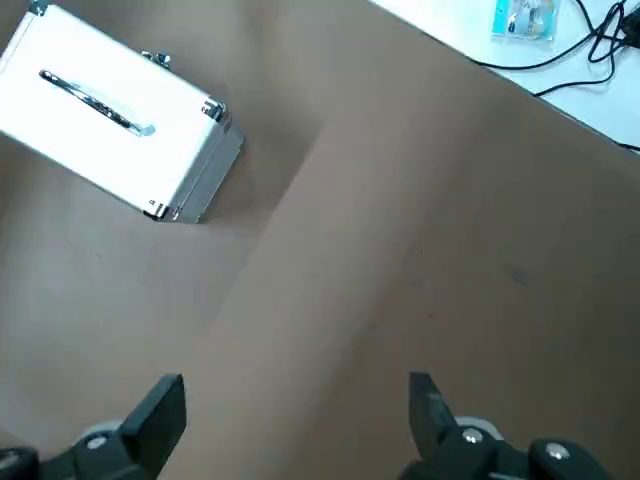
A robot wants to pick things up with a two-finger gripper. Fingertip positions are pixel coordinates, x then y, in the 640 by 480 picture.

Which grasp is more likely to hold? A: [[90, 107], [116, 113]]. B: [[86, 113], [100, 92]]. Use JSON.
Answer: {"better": "B", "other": "too_narrow"}

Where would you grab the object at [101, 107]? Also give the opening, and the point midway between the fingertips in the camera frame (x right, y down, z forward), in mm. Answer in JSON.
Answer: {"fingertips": [[84, 114], [100, 89]], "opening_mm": 34, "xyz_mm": [-254, -155, 426]}

